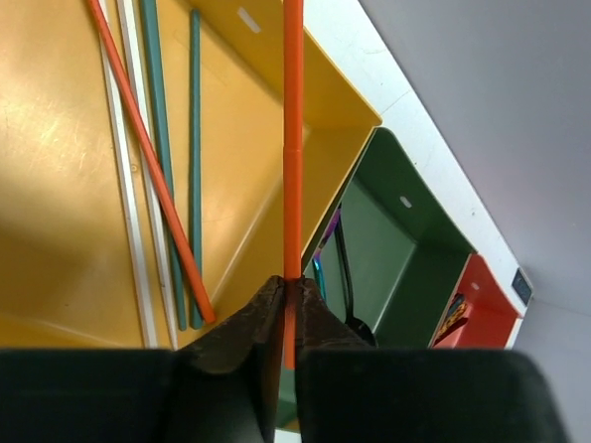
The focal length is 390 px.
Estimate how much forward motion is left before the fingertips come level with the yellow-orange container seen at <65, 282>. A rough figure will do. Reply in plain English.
I'd say 3 centimetres.

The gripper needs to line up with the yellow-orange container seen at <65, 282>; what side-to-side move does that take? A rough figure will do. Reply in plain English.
12 centimetres left to line up with the yellow-orange container seen at <65, 282>.

